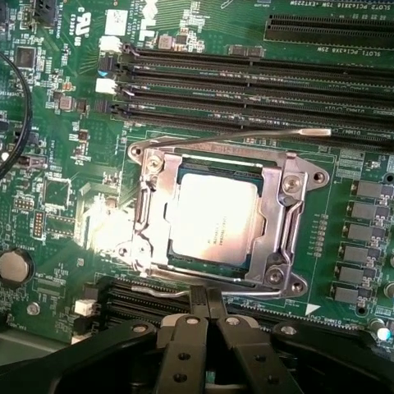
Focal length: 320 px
Q: From this photo, how wide is the cpu located at (213, 214)? (in centimetres) Roughly is fine.
A: 4
Q: Could you estimate how far the cpu located at (213, 214) is from the camera? (in centimetres) Roughly is fine.
A: 16
